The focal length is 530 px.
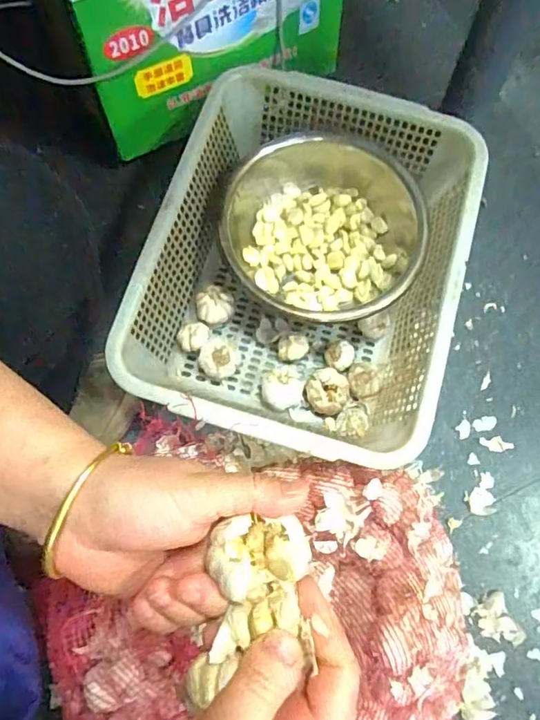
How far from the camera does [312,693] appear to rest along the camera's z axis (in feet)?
0.773

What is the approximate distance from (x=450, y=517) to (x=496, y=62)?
26.45 inches

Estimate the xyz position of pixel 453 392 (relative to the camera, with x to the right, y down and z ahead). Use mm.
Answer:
(253, 44, 736)

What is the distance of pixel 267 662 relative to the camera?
23.2 centimetres

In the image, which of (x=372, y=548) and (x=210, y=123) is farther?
(x=210, y=123)

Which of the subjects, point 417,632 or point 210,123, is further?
point 210,123

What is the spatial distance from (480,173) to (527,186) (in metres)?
0.196

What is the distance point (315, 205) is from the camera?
78.6cm

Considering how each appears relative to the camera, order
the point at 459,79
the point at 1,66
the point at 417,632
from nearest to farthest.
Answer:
the point at 417,632
the point at 1,66
the point at 459,79

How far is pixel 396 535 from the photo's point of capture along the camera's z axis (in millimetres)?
584

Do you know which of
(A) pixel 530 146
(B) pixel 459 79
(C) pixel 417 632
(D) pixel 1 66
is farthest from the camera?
(A) pixel 530 146

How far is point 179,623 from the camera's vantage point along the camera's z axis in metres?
0.262

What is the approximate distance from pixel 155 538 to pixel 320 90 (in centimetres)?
65.3

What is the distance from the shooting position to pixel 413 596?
54.1 centimetres

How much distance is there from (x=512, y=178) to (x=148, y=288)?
58.3 centimetres

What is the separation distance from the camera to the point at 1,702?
383 millimetres

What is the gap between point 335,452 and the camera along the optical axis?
1.907ft

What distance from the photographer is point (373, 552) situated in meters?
0.561

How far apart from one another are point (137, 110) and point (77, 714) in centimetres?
75.6

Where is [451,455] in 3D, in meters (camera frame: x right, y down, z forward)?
(0.240, 0.126, 0.707)

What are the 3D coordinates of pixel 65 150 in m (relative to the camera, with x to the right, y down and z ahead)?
(-0.300, -0.308, 0.783)

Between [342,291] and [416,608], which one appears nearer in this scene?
[416,608]

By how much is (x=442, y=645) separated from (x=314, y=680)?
14.23 inches
